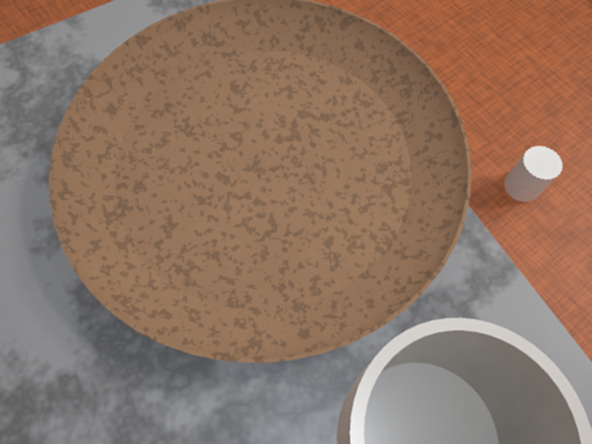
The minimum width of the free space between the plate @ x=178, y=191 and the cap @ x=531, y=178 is 2.5 cm.
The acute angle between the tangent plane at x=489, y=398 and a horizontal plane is 88 deg.
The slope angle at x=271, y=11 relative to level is 36 deg.
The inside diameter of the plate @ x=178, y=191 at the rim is 21.3 cm.
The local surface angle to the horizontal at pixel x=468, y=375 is 88 deg.
